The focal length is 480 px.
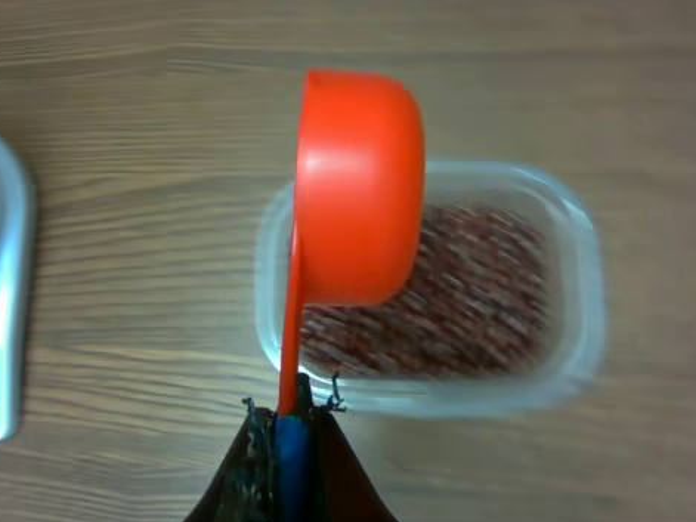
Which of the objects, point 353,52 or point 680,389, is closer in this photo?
point 680,389

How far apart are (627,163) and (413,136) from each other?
10.19 inches

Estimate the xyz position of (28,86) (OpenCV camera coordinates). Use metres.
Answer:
(-0.247, -0.135, 0.347)

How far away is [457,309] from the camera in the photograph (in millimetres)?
262

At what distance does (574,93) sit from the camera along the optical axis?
320 mm

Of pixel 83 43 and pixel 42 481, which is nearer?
pixel 42 481

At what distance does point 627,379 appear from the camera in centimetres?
28.9

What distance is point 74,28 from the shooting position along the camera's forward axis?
35.3cm

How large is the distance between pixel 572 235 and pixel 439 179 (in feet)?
0.220

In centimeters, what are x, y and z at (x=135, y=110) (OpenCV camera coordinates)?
(-15.6, -11.1, 33.8)

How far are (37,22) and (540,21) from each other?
37.6cm

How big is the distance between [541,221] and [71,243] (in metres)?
0.303

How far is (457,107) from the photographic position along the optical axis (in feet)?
1.060

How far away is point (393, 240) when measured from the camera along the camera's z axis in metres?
0.107

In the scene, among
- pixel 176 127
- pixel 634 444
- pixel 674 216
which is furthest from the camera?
pixel 176 127

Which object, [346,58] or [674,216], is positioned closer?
[674,216]

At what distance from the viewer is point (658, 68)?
320 mm

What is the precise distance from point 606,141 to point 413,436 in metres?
0.219

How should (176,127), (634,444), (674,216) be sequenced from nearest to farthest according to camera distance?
(634,444) → (674,216) → (176,127)

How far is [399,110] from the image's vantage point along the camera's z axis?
0.352 ft

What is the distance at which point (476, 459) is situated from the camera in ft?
0.936

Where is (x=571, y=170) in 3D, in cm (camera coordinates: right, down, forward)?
(13.8, -5.6, 31.1)

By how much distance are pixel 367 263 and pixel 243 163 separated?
0.789 ft
